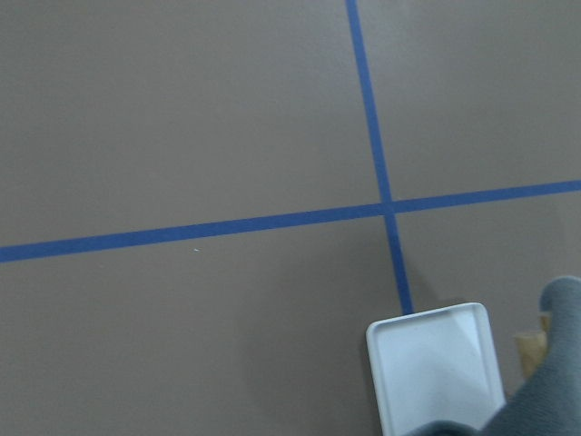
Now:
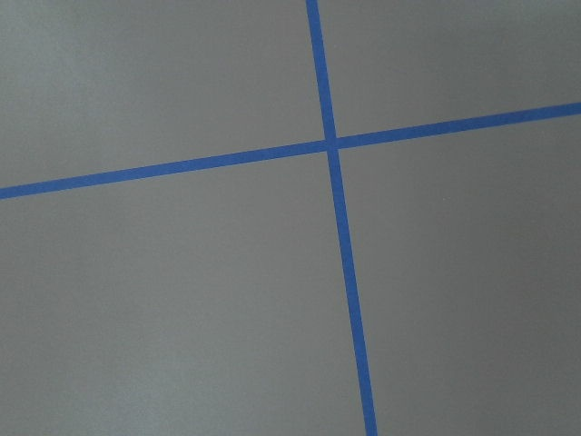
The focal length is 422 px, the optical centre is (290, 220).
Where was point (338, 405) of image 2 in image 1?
out of view
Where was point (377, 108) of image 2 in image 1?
out of view
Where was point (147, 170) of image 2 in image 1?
out of view
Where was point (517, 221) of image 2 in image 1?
[65, 382]
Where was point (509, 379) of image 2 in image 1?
out of view
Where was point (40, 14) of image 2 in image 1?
out of view
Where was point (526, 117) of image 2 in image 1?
[82, 247]
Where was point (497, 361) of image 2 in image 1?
out of view
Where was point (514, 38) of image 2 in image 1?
[71, 150]
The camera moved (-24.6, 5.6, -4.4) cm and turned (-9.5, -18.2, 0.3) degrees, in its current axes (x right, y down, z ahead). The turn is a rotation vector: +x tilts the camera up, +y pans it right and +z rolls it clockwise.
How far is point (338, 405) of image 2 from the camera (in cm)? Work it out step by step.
Same point in image 1: out of view, so can't triangulate
Estimated depth ≈ 37.7 cm
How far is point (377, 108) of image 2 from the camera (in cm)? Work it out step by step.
Same point in image 1: out of view, so can't triangulate
Estimated depth ≈ 36.8 cm
